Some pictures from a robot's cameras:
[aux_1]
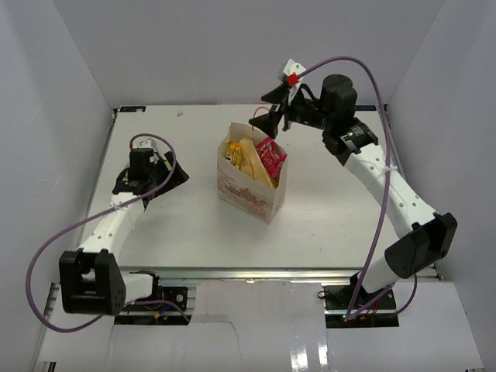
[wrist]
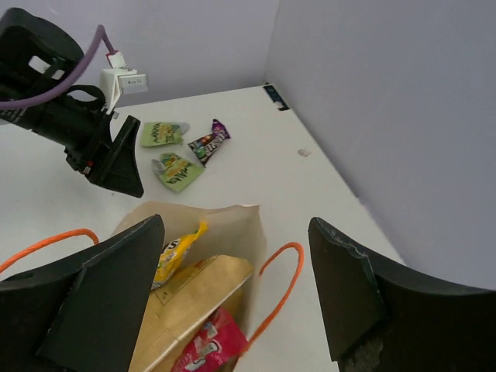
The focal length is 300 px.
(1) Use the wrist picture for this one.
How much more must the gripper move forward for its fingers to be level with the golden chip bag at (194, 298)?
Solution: Looks like 0.8 inches.
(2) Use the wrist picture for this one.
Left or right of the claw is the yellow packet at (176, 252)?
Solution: I'm going with left.
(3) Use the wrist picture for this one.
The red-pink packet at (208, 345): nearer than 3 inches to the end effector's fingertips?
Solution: No
